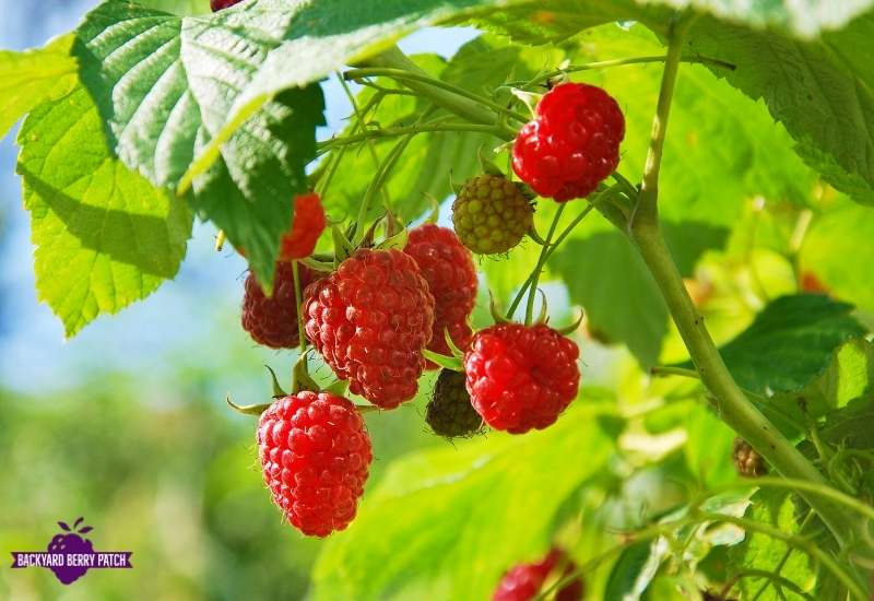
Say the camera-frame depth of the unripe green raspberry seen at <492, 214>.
The unripe green raspberry seen at <492, 214> sits about 297 mm away.

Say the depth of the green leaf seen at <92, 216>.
The green leaf seen at <92, 216> sits about 315 mm away.

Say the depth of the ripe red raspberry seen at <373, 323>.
The ripe red raspberry seen at <373, 323> sits about 293 mm away.

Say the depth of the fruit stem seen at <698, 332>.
The fruit stem seen at <698, 332> sits about 278 mm away.

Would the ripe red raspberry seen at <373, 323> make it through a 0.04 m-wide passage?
Yes.

